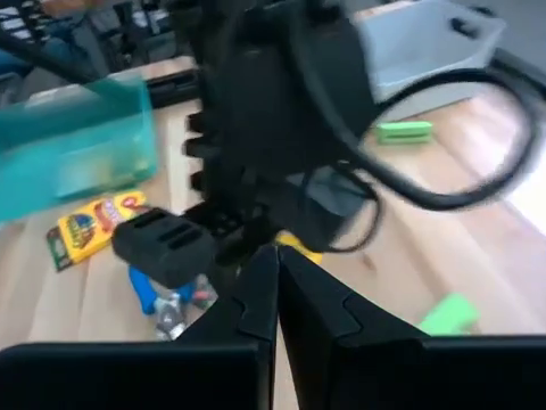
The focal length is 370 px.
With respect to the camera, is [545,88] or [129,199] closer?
[129,199]

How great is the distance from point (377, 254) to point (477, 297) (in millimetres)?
80

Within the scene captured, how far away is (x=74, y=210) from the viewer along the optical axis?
427 mm

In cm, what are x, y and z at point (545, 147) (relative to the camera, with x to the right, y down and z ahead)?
(28.0, -5.9, 39.8)

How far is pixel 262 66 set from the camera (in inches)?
5.55

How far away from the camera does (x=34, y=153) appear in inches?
20.69

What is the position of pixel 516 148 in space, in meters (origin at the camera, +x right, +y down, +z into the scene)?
(0.255, -0.059, 0.403)

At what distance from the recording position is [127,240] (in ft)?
0.70

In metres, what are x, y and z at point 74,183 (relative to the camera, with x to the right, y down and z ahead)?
(-0.236, -0.025, 0.422)

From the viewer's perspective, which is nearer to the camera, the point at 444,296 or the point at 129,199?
the point at 444,296

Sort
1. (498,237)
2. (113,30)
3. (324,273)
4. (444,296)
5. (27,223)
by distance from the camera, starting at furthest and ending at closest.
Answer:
1. (113,30)
2. (27,223)
3. (498,237)
4. (444,296)
5. (324,273)

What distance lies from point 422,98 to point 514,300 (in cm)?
25.2

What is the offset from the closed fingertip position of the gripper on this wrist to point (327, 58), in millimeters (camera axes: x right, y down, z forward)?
(18, -73, 33)

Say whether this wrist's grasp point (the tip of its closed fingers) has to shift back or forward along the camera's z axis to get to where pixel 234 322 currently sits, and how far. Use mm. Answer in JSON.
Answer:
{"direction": "back", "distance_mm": 47}

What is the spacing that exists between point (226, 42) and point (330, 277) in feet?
0.34

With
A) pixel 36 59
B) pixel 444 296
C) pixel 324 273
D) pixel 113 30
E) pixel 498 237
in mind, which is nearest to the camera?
pixel 324 273

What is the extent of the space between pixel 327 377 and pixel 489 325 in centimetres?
26.4

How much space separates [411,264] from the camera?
320 millimetres

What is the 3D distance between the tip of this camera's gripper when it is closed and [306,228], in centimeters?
12.3

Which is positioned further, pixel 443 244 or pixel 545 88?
pixel 545 88

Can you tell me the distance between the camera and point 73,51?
1.54 metres

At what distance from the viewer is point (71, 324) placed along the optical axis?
0.32 metres

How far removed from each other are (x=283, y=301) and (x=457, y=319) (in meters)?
0.23

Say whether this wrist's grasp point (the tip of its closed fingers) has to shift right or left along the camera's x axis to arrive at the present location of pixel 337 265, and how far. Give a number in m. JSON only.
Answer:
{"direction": "right", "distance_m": 0.053}

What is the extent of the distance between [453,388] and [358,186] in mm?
200

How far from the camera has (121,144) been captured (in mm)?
411

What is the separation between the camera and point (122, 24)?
8.486 ft
